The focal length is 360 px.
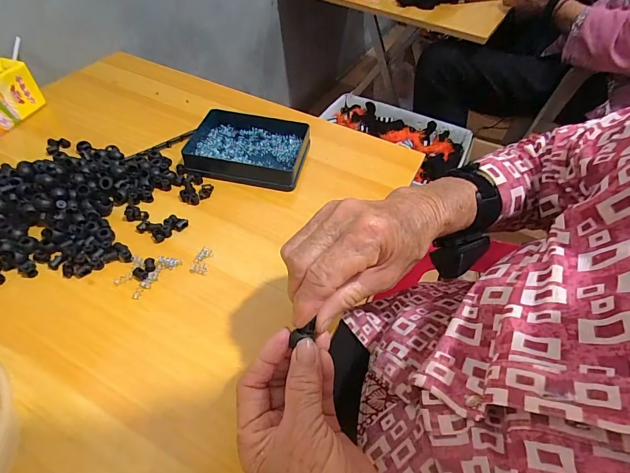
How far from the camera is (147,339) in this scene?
12.70 inches

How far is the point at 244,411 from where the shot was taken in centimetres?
23.6

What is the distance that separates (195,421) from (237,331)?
79 millimetres

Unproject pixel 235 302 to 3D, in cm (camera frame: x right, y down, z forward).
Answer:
(-7.8, 6.4, 35.0)

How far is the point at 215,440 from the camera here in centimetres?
27.6

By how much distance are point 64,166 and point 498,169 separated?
0.48m

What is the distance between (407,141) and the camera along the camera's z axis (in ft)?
3.00

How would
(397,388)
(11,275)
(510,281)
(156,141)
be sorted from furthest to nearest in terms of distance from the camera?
(156,141) > (11,275) > (397,388) > (510,281)

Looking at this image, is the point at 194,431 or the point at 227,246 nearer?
the point at 194,431

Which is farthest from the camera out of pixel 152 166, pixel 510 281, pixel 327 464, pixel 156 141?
pixel 156 141

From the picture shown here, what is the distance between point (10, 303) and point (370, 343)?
1.178 ft

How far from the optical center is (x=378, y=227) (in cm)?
22.3

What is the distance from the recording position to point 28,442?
0.866 feet

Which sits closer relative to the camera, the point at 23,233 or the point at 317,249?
the point at 317,249

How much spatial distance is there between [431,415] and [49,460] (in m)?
0.28

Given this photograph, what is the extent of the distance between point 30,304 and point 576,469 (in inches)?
16.97

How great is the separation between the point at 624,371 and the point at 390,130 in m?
0.82

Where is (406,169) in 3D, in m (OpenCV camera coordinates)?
(0.127, -0.094, 0.498)

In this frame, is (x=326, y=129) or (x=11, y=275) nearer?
(x=11, y=275)

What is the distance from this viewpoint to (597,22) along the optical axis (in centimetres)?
76.8

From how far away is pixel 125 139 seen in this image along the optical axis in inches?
20.17

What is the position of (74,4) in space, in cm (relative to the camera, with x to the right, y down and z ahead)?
(-40.8, -39.3, 60.6)

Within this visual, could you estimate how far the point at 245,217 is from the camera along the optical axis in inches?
16.72
